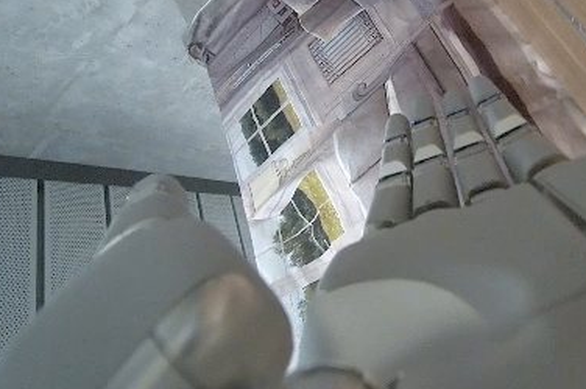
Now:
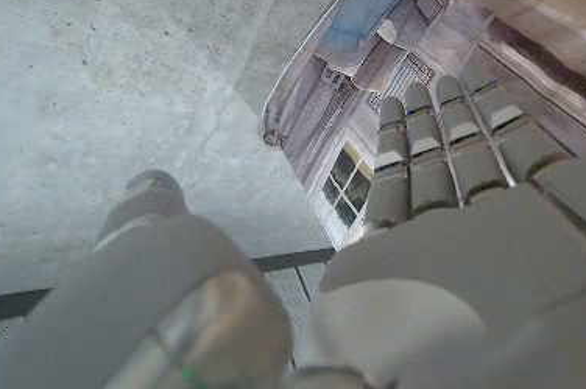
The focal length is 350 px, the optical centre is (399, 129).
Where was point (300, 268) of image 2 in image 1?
[201, 195]
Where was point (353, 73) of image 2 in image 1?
[301, 11]
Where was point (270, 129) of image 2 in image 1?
[197, 41]
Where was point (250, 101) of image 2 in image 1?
[180, 3]
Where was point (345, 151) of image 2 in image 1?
[273, 88]
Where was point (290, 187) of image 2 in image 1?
[208, 109]
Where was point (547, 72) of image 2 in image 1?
[483, 72]
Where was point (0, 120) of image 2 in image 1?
out of view
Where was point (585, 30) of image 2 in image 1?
[525, 44]
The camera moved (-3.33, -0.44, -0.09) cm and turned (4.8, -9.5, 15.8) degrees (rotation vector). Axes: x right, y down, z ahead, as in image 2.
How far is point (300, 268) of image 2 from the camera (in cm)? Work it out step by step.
Match in image 1: (201, 195)
Lens distortion: small, but non-square pixels can throw off triangulation
Depth by eye ~ 183.8 cm
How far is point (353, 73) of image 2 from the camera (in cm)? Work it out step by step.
Match in image 1: (301, 11)
Lens distortion: small, but non-square pixels can throw off triangulation
Depth by eye ~ 106.5 cm
